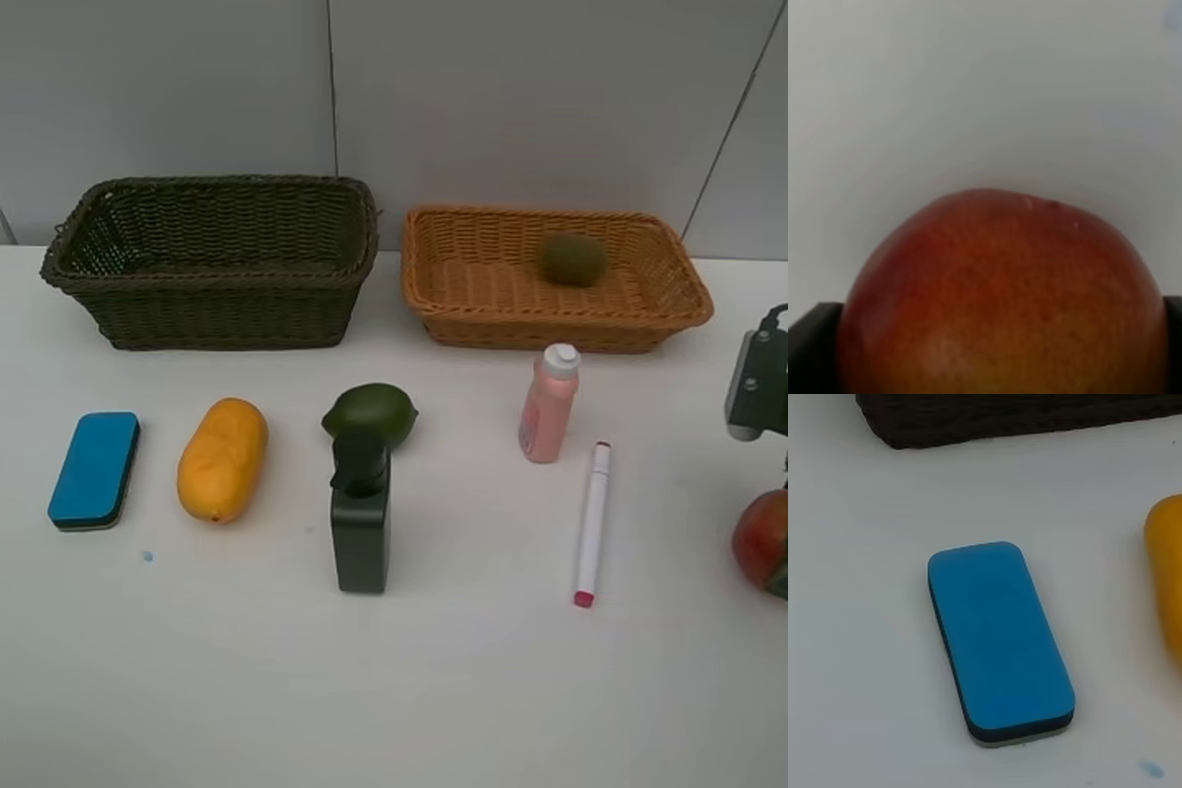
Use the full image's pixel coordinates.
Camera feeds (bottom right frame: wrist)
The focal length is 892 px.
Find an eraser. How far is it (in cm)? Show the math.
Pixel: (999, 641)
Edges: (948, 656), (1050, 628)
Apparent size = sqrt((1050 - 948)**2 + (656 - 628)**2) = 106 px
True size ~ 5.0 cm
Distance from the camera = focal length * true size / apparent size = 892 * 5.0 / 106 = 42.1 cm
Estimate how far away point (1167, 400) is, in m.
0.52
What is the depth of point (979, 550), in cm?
45.1
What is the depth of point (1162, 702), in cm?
41.2
